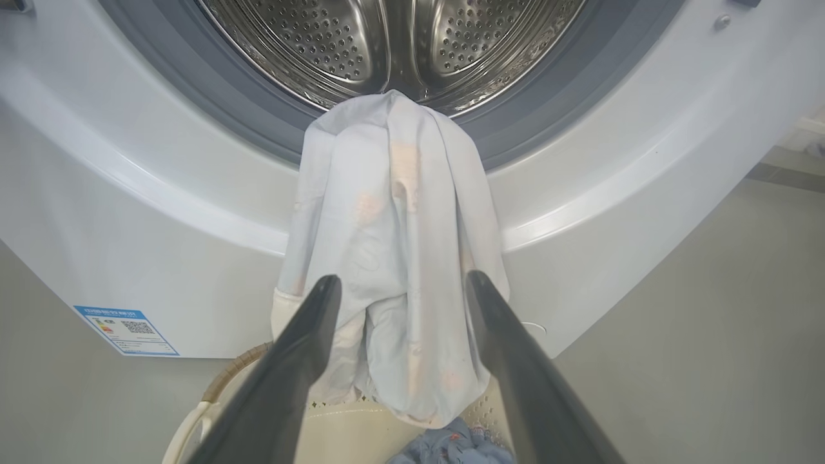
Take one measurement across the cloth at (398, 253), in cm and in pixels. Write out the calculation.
Actual span ≈ 23.4 cm
Opposite edges: (371, 398), (427, 108)
Span in the image = √((427 - 371)² + (398 - 108)²) = 295 px
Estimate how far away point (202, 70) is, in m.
0.190
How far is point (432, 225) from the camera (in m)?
0.218
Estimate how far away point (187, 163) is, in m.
0.212
